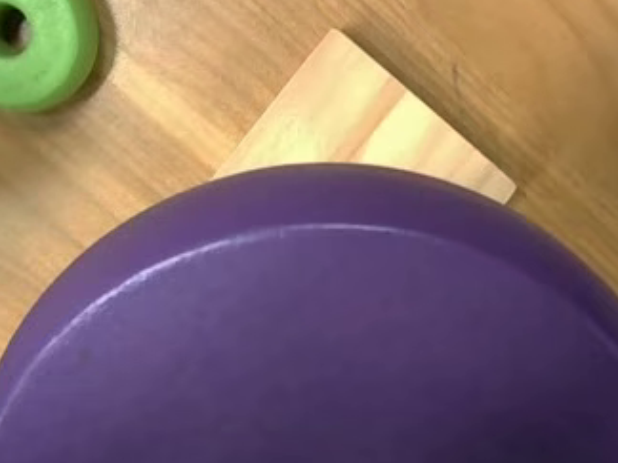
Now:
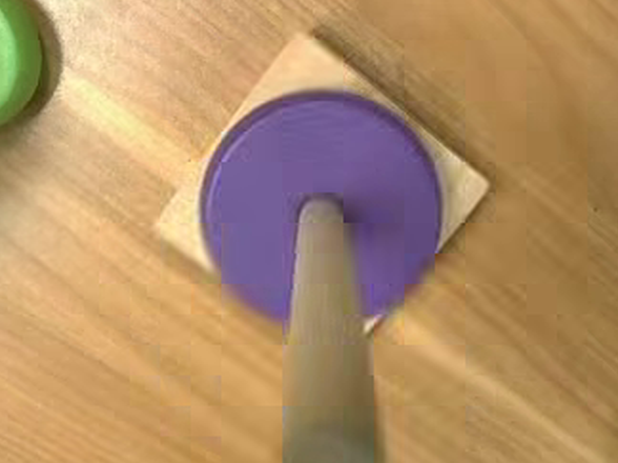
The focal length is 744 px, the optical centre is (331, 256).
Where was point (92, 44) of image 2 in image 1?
[148, 30]
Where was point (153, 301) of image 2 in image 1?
hidden
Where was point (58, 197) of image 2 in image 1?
[104, 181]
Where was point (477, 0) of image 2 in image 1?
[535, 5]
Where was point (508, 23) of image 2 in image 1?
[564, 29]
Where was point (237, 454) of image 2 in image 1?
hidden
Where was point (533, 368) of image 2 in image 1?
hidden
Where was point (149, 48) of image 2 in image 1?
[206, 37]
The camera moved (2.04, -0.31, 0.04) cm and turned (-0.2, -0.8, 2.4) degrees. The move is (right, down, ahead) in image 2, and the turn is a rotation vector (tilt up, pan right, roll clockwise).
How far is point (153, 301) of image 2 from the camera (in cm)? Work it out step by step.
Match in image 1: hidden, so can't triangulate
Estimated depth ≈ 28.3 cm
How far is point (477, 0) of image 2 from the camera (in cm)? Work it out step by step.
Match in image 1: (535, 5)
Lens distortion: small
Corrected for the turn = (535, 5) rotated by (0.2, 0.8, -2.4) degrees = (536, -7)
Disparity in x = 536 − 477 = 59 px
Pixels from centre = 536 − 331 = 205 px
Depth = (focal length × move right − pixels from centre × move ahead) ÷ disparity = (744 × 2.04 − 205 × 0.04) ÷ 59 = (1517.76 − 8.2) ÷ 59 = 1509.56 ÷ 59 = 25.6 cm
